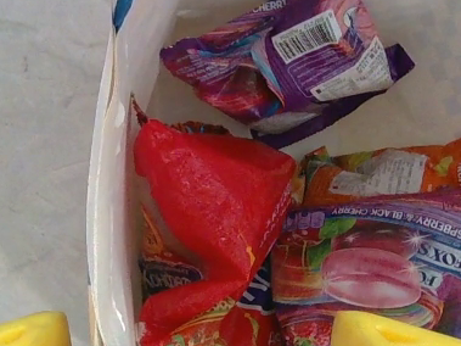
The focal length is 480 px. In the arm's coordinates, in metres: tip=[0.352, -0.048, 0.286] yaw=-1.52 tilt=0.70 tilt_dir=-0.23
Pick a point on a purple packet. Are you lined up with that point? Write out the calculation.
Purple packet: at (290, 51)
Spot straight below the gripper: (115, 282)
Error right in the image ≈ 0.085 m
Error up in the image ≈ 0.127 m
Image right, in the arm's axes = (cos(yaw), sin(yaw)) = (cos(-1.52), sin(-1.52)) = (0.051, -0.999)
Image up, in the arm's axes = (-sin(yaw), cos(yaw)) = (0.999, 0.051)
Move = error right × image right + error up × image up = 0.085 × (0.051, -0.999) + 0.127 × (0.999, 0.051) = (0.131, -0.078) m
New position = tip + move = (0.352, -0.048) + (0.131, -0.078) = (0.483, -0.126) m
Length of the move = √(0.131² + (-0.078)²) = 0.152 m
Lined up (within 0.02 m)? 0.152 ≥ 0.02, so no
